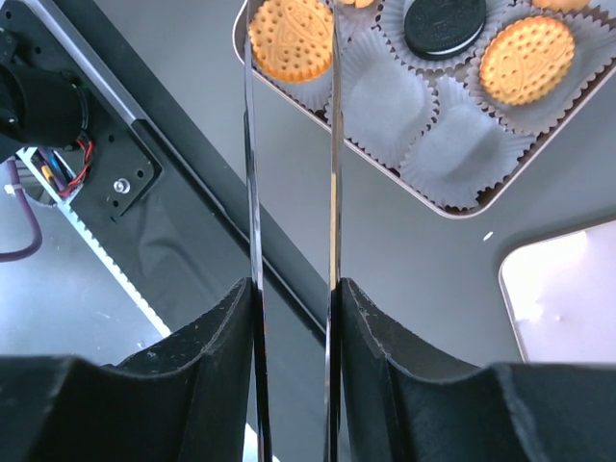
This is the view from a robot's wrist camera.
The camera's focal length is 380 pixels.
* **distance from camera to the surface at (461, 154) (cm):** 23.9
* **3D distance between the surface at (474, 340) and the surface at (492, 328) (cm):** 1.6
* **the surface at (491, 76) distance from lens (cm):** 21.7
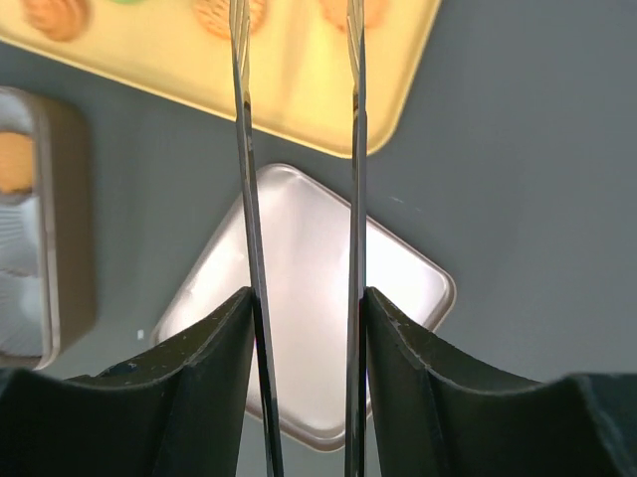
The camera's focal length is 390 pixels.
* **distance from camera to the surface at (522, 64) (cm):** 28.9
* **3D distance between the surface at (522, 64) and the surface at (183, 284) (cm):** 30.9
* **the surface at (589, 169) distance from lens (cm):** 30.7
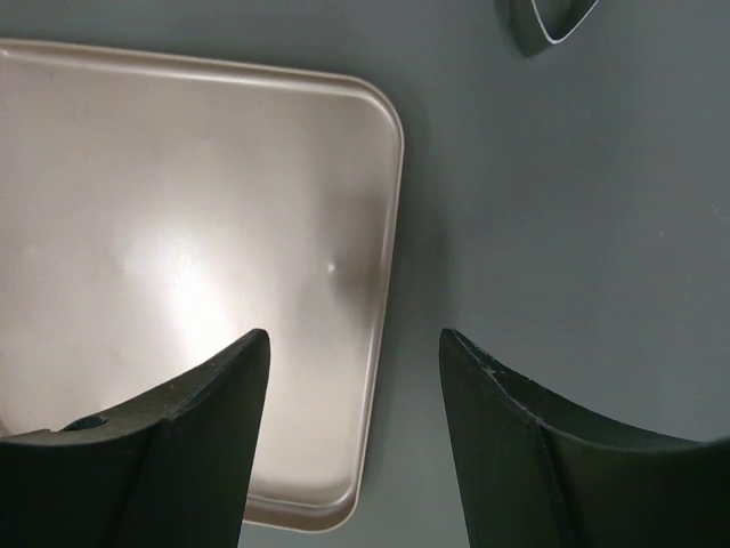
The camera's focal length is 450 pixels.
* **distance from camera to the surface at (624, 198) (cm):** 15.8
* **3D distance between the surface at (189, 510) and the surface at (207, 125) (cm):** 13.7
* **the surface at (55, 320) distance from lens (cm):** 19.7
